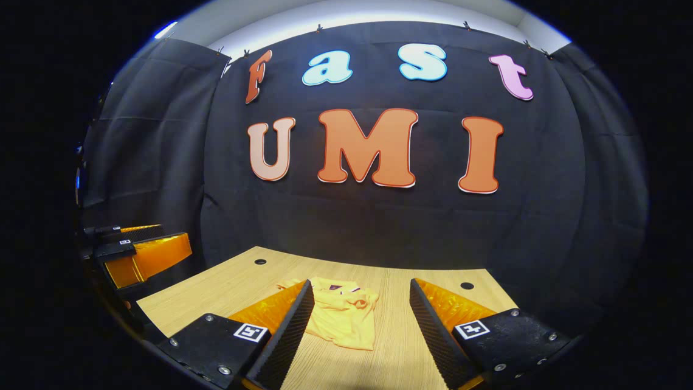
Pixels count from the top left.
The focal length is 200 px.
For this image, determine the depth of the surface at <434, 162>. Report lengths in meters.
From the viewpoint of this photo, the surface at <434, 162> is 0.559m away.
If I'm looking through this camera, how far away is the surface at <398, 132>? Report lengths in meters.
Looking through the camera, the surface at <398, 132> is about 0.570m away.
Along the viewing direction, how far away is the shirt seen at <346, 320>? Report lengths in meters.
The shirt seen at <346, 320> is at a depth of 0.428m.
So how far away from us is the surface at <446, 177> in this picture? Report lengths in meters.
The photo places the surface at <446, 177> at a depth of 0.560m.
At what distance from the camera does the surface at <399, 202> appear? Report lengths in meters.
The distance between the lens and the surface at <399, 202> is 0.628m.
